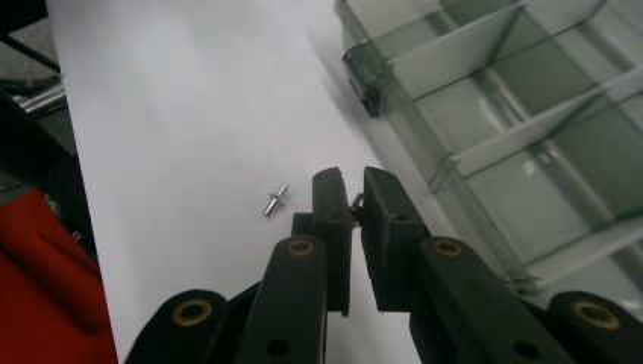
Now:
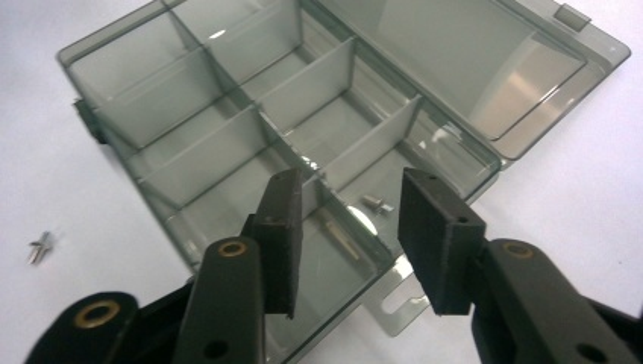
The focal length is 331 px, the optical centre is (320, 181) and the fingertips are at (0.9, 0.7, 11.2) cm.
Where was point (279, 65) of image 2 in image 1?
[559, 42]
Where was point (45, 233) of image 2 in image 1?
[284, 186]
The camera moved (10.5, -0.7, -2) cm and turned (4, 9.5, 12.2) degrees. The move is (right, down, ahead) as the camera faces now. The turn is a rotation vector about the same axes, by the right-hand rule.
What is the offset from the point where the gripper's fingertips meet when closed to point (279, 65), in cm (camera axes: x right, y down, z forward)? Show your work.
Same point in image 1: (559, 42)
Lens distortion: small
Corrected for the turn = (559, 42) rotated by (-4, -9.5, -12.2) degrees = (452, 43)
Shift in x = 452 - 279 = 173 px
Pixels from centre = 452 - 320 = 132 px
Depth = (focal length * move right - pixels from centre * move ahead) / shift = (331 * 10.5 - 132 * (-2)) / 173 = (3475.5 - (-264)) / 173 = 3739.5 / 173 = 21.6 cm
Right of the camera = (x - centre x) * depth / focal length = (279 - 320) * 21.6 / 331 = -2.7 cm
Down from the camera = (y - centre y) * depth / focal length = (65 - 181) * 21.6 / 331 = -7.6 cm
Offset = (right, down, depth) - fingertips = (-2.7, -7.6, 21.6) - (0.9, 0.7, 11.2) = (-3.6, -8.3, 10.4) cm
Between the fingers? no
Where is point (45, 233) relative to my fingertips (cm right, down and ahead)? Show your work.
Same point in image 1: (284, 186)
Lens distortion: small
Corrected for the turn = (284, 186) rotated by (-4, -9.5, -12.2) degrees = (232, 223)
Shift in x = 232 - 45 = 187 px
Pixels from centre = 232 - 320 = -88 px
Depth = (focal length * move right - pixels from centre * move ahead) / shift = (331 * 10.5 - (-88) * (-2)) / 187 = (3475.5 - 176) / 187 = 3299.5 / 187 = 17.6 cm
Right of the camera ~ -14.8 cm
Down from the camera ~ 2.8 cm
Offset = (right, down, depth) - fingertips = (-14.8, 2.8, 17.6) - (0.9, 0.7, 11.2) = (-15.7, 2.1, 6.4) cm
Between the fingers? no
